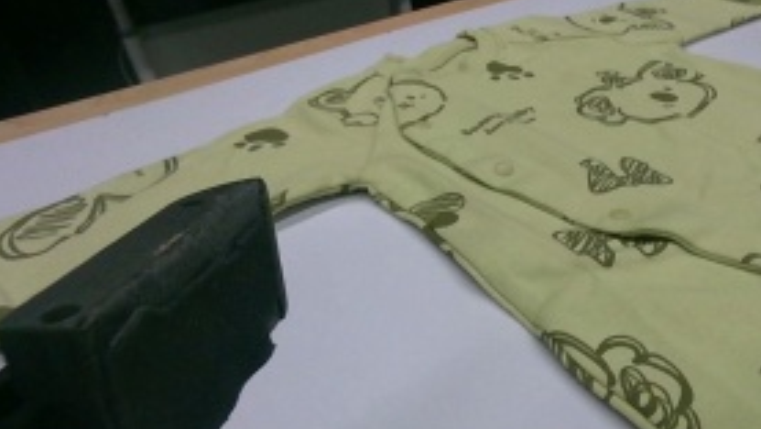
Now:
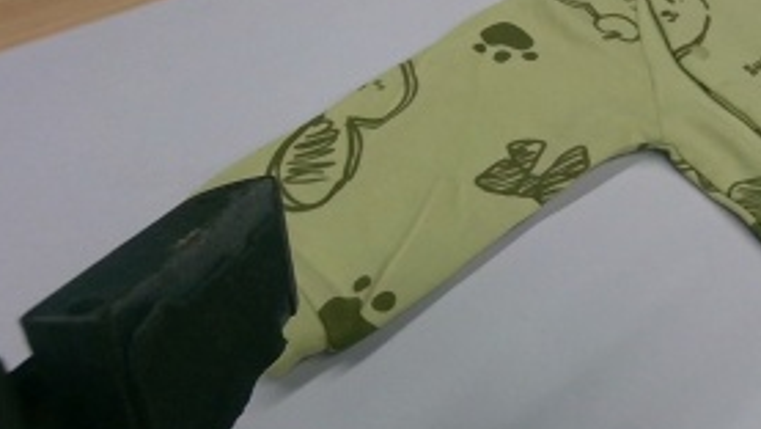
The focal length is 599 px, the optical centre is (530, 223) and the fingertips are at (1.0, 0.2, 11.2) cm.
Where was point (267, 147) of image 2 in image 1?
[9, 218]
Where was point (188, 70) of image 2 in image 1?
out of view
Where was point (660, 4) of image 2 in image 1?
[400, 100]
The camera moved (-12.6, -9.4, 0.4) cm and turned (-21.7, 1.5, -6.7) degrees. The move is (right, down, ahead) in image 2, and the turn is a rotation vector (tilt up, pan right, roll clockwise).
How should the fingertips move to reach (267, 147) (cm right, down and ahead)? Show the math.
In image 1: (9, 218)
Lens distortion: small
Corrected for the turn = (9, 218) rotated by (21.7, -1.5, 6.7) degrees = (-57, -97)
Parallax in x = -57 - 267 = -324 px
Pixels from centre = -57 - 530 = -587 px
Depth = (focal length × move right - pixels from centre × move ahead) / parallax = (599 × (-12.6) - (-587) × 0.4) / (-324) = (-7547.4 - (-234.8)) / (-324) = -7312.6 / (-324) = 22.6 cm
Right of the camera = (x - centre x) × depth / focal length = (267 - 530) × 22.6 / 599 = -9.9 cm
Down from the camera = (y - centre y) × depth / focal length = (147 - 223) × 22.6 / 599 = -2.9 cm
Offset = (right, down, depth) - fingertips = (-9.9, -2.9, 22.6) - (1.0, 0.2, 11.2) = (-10.9, -3.1, 11.4) cm
Between the fingers? no
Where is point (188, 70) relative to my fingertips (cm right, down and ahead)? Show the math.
In image 1: out of view, so can't triangulate
Depth ≈ 25.1 cm
Right of the camera ≈ -14.5 cm
Down from the camera ≈ -6.5 cm
Offset = (right, down, depth) - fingertips = (-14.5, -6.5, 25.1) - (1.0, 0.2, 11.2) = (-15.5, -6.7, 13.9) cm
Between the fingers? no
